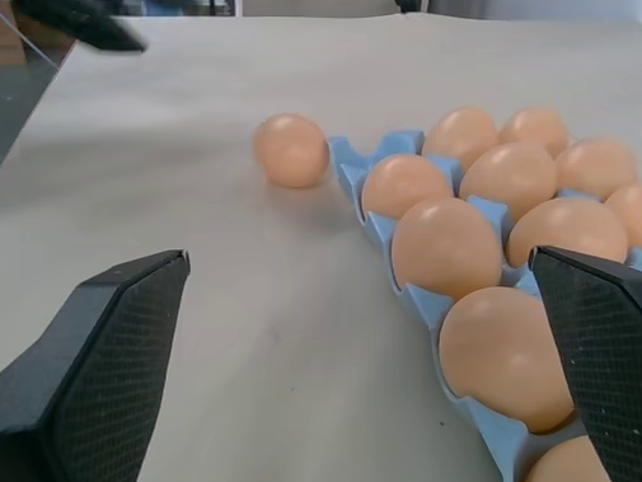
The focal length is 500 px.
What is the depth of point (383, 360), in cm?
20.3
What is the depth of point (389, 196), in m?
0.232
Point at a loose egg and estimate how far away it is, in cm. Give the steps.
Position in the image: (291, 149)
Edge pixels: (254, 150), (328, 150)
Span in the image = 328 - 254 = 74 px
Real span ≈ 4.3 cm
Distance from the camera = focal length · real span / span in the image = 500 · 4.3 / 74 = 29.1 cm
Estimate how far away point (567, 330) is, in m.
0.089
